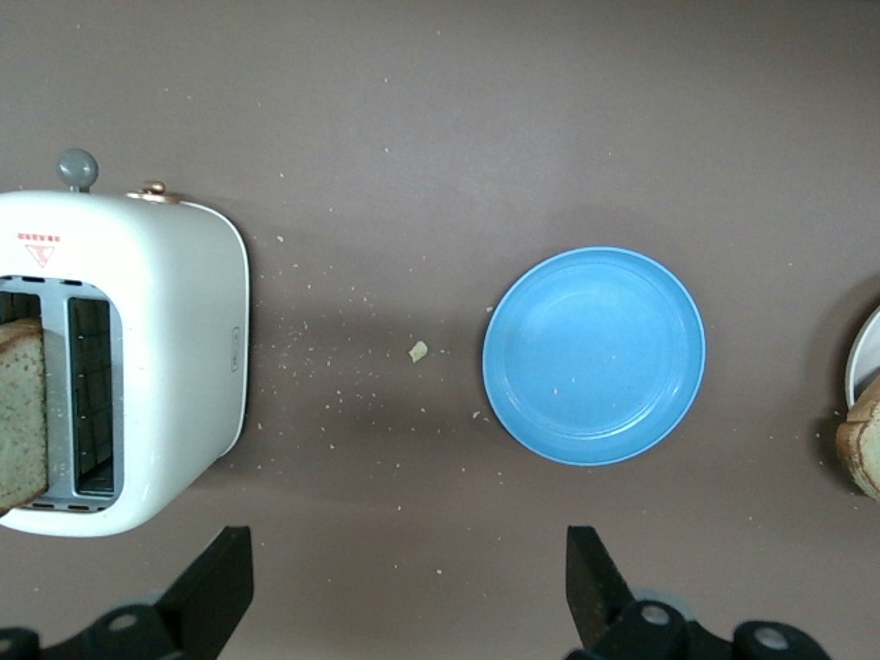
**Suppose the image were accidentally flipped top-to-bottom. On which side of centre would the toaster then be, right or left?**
Left.

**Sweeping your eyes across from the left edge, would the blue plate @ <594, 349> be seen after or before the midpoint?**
After.

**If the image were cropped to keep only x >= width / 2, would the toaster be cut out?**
Yes.

